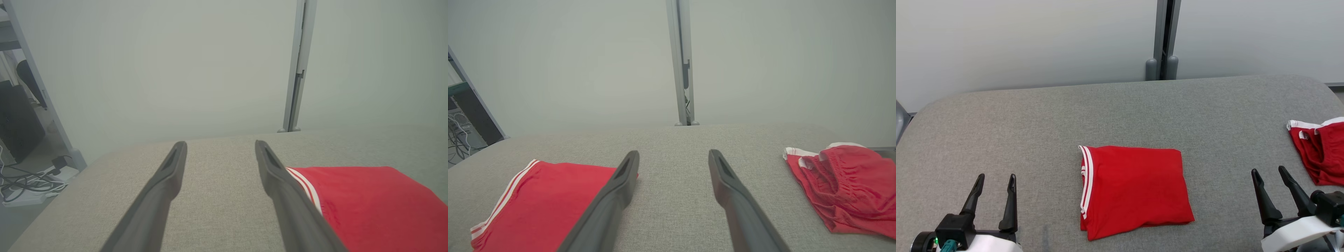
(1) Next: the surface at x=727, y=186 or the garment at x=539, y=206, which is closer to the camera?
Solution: In the comparison between the surface at x=727, y=186 and the garment at x=539, y=206, the closer to the camera is the surface at x=727, y=186.
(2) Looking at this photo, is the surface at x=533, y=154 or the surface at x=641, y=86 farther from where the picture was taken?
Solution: For the surface at x=533, y=154 versus the surface at x=641, y=86, the deeper object is the surface at x=641, y=86.
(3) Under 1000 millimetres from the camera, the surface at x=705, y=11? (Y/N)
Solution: Y
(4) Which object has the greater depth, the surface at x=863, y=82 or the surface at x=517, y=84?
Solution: Checking the surface at x=863, y=82 against the surface at x=517, y=84, the farther from the camera turns out to be the surface at x=517, y=84.
